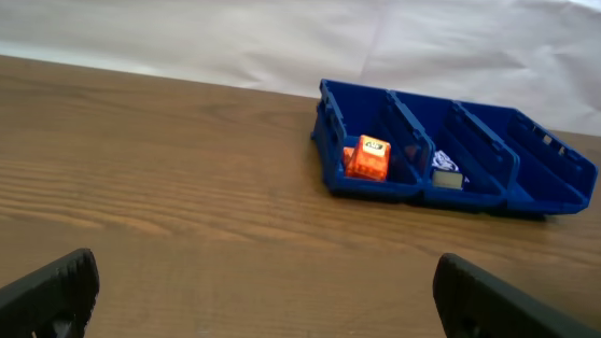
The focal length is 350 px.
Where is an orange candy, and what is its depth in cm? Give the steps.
Pixel: (367, 166)
Endpoints: (352, 155), (388, 161)
Size in pixels = sqrt((388 - 352)^2 + (161 - 155)^2) = 36 px
Real size ≈ 4.0 cm
Distance = focal length * real size / size in pixels = 350 * 4.0 / 36 = 38.9 cm
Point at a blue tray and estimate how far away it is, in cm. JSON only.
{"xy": [530, 177], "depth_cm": 45.8}
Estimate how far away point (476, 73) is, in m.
0.607
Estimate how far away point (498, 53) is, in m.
0.587
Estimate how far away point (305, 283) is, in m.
0.293
